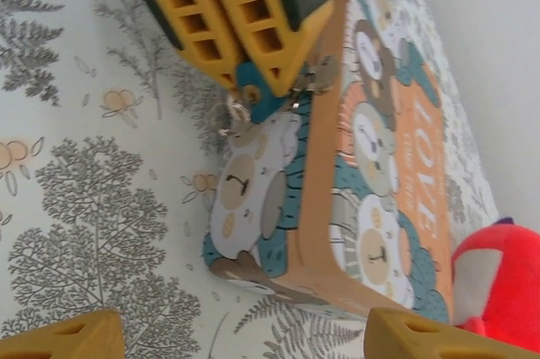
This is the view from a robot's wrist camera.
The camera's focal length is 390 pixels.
With respect to the gripper tips, the lateral displacement of the cartoon-printed tin box at (329, 218) is three centimetres right.
The along-axis distance from the fingertips to the cartoon-printed tin box at (329, 218) works out to six centimetres.
